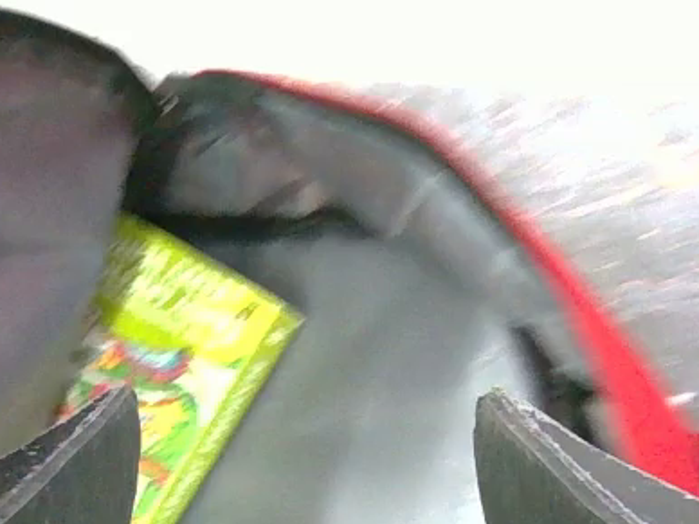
Calculate the distance from the point at column 321, row 416 to the point at column 501, row 191. Measure in cm. Tell me briefly.
Roughly 12.6 cm.

how far away is the point at column 660, row 98 from the point at column 571, row 161
Measure in cm. Tell me briefly.
Around 4.3 cm.

Next: the point at column 51, row 404 or the point at column 501, row 191, which is closer to the camera? Tell me briefly.
The point at column 51, row 404, I think.

Report the depth value at the point at column 222, row 503. Measure in cm. Tell me briefly.
Around 32.2 cm.

Is the distance from the camera to the point at column 433, row 123 smaller than the distance from the camera to the point at column 321, row 416?
Nope.

Guess how far the point at column 660, row 98 is from the lens. Measure in cm. Tell me briefly.
It's about 33.2 cm away.

